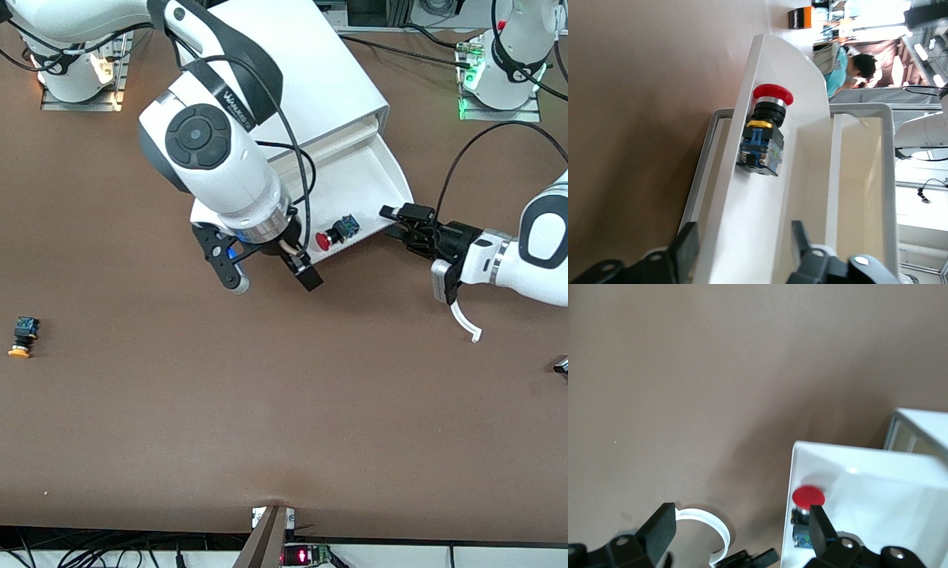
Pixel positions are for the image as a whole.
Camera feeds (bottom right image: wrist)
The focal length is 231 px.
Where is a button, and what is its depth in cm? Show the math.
Location: (808, 497)
Edge pixels: (793, 502), (822, 491)
Apparent size = √((822 − 793)² + (502 − 491)²) = 31 px
Physical size ≈ 3.7 cm
Distance from the camera = focal length × physical size ÷ apparent size = 231 × 3.7 ÷ 31 = 27.6 cm
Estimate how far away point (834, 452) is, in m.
0.259
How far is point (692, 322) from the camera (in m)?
0.376
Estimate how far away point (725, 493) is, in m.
0.503
